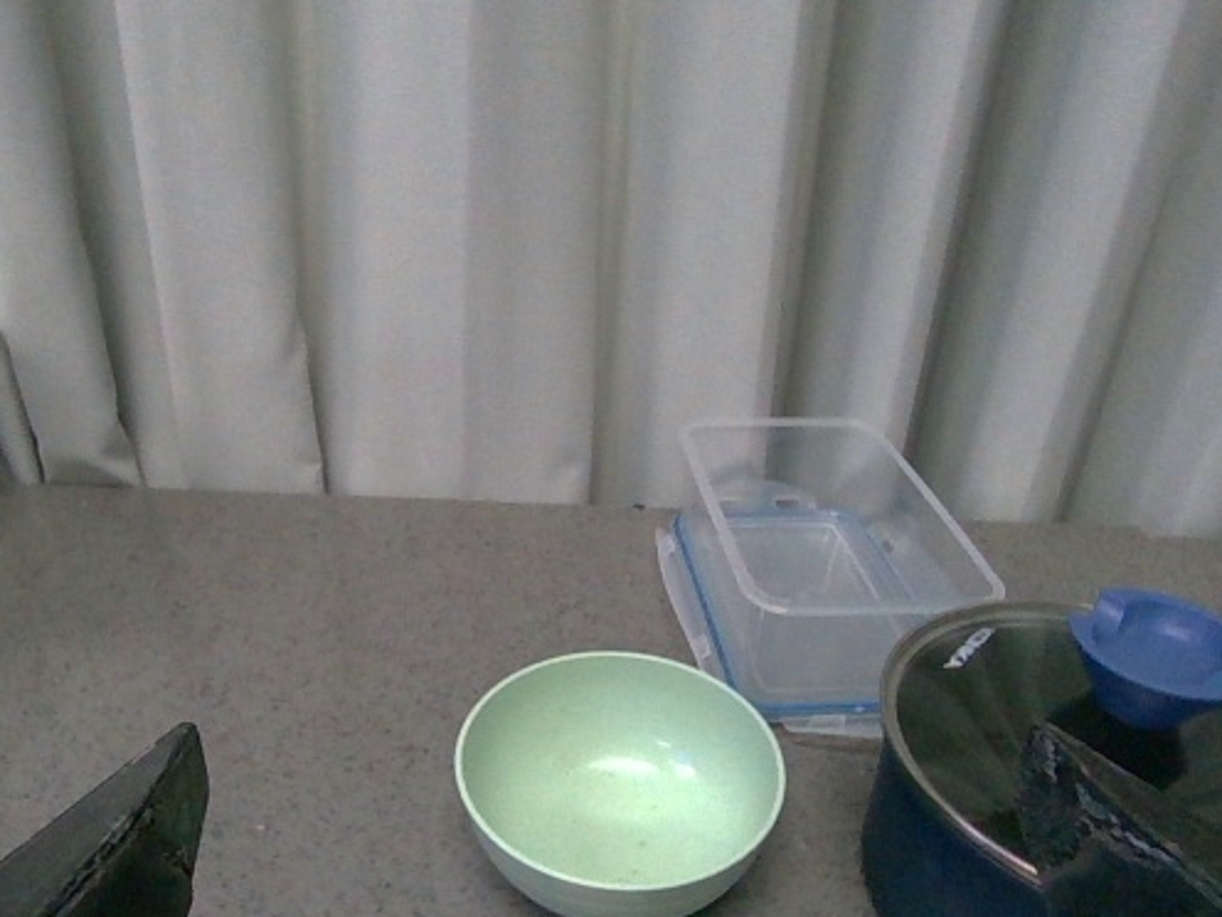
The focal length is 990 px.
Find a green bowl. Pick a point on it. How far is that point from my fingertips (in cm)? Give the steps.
Where the fingertips would meet: pixel (588, 748), depth ≈ 10.0 cm
Green bowl: pixel (617, 775), depth ≈ 45.8 cm
Forward = object depth - fingertip depth = 45.8 - 10.0 = 35.8 cm
Right of the fingertips ≈ 4.1 cm
Down from the fingertips ≈ 9.3 cm
Distance = √(forward² + right² + down²) = √(35.8² + 4.1² + 9.3²) = 37.2 cm
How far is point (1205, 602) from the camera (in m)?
0.594
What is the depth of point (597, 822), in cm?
44.0
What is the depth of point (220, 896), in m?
0.414
